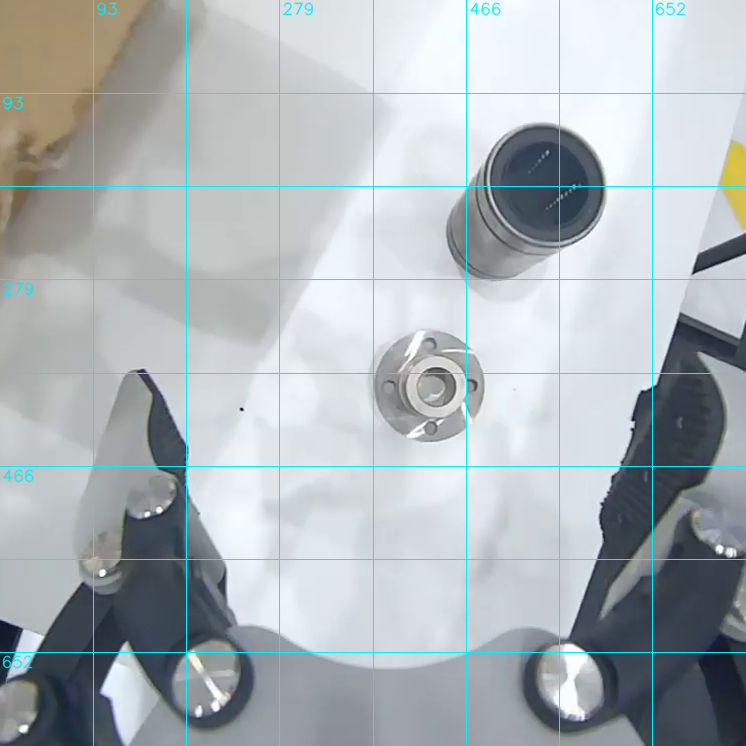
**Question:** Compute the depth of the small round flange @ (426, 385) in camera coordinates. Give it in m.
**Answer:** 0.246 metres.

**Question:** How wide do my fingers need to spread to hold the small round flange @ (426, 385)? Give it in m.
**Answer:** 0.058 metres.

